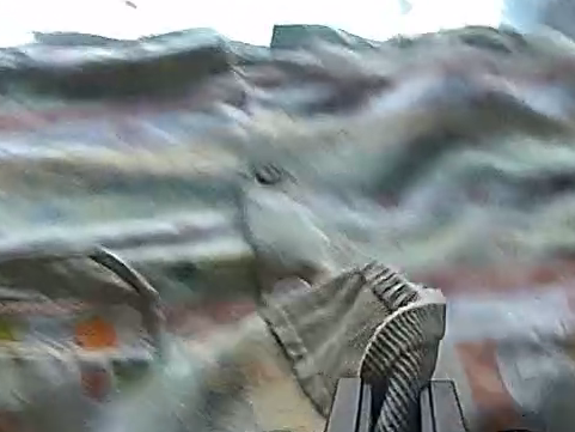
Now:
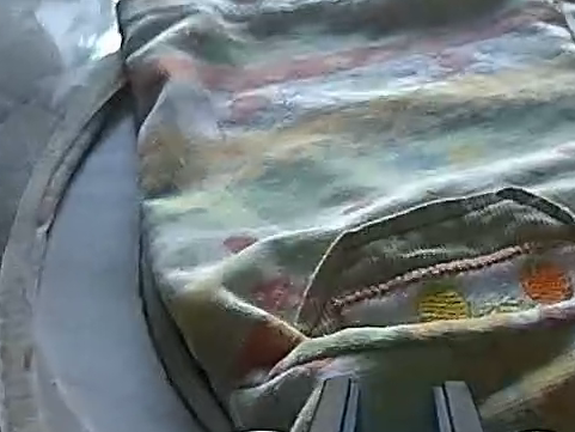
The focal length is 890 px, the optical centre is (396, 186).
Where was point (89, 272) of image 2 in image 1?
out of view
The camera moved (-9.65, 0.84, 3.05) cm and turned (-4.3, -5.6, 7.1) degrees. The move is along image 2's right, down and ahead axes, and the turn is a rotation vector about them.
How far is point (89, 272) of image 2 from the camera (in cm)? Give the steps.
Same point in image 1: out of view, so can't triangulate
Depth ≈ 22.9 cm
